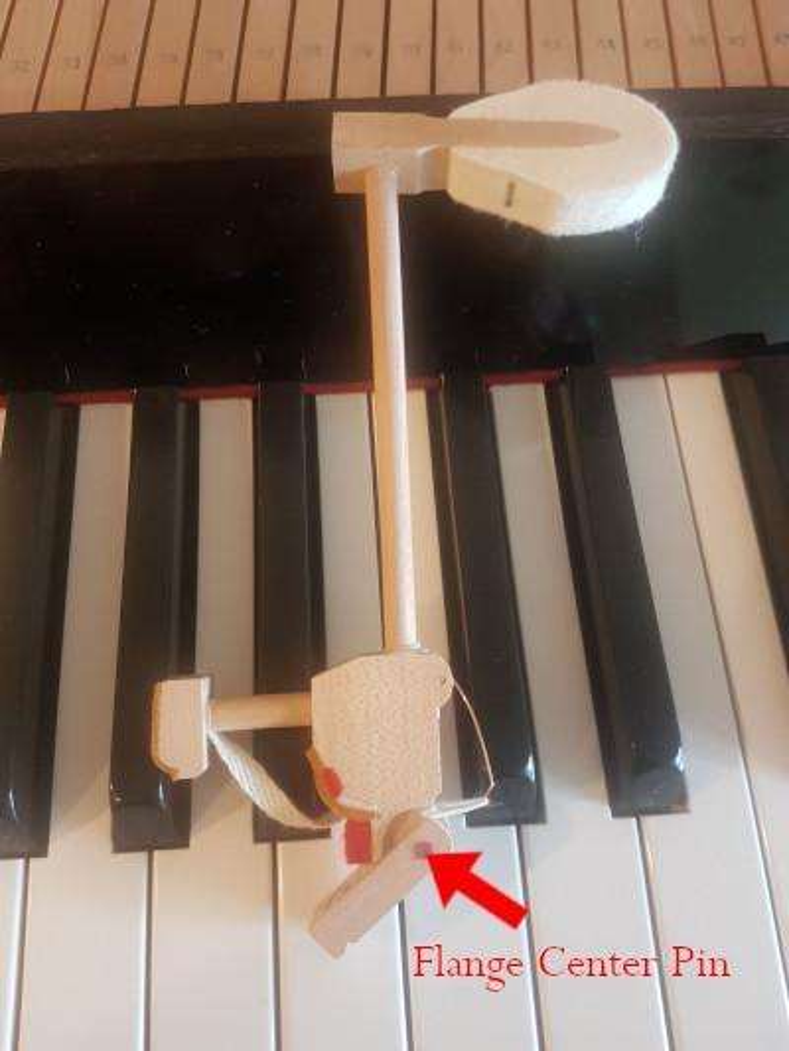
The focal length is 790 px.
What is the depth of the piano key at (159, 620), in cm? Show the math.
Edge pixels: (162, 392), (148, 851)
Real size ≈ 9.4 cm
Size in pixels = √((162 − 148)² + (851 − 392)²) = 459 px
Distance from the camera = focal length × real size ÷ size in pixels = 790 × 9.4 ÷ 459 = 16.2 cm
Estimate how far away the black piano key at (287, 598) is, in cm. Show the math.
Edge pixels: (293, 384), (290, 798)
Real size ≈ 8.5 cm
Size in pixels = √((293 − 290)² + (798 − 384)²) = 414 px
Distance from the camera = focal length × real size ÷ size in pixels = 790 × 8.5 ÷ 414 = 16.2 cm
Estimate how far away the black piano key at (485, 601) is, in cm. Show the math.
Edge pixels: (448, 377), (508, 825)
Real size ≈ 9.4 cm
Size in pixels = √((508 − 448)² + (825 − 377)²) = 452 px
Distance from the camera = focal length × real size ÷ size in pixels = 790 × 9.4 ÷ 452 = 16.4 cm
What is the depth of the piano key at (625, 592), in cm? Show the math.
Edge pixels: (580, 368), (651, 815)
Real size ≈ 9.5 cm
Size in pixels = √((651 − 580)² + (815 − 368)²) = 453 px
Distance from the camera = focal length × real size ÷ size in pixels = 790 × 9.5 ÷ 453 = 16.6 cm
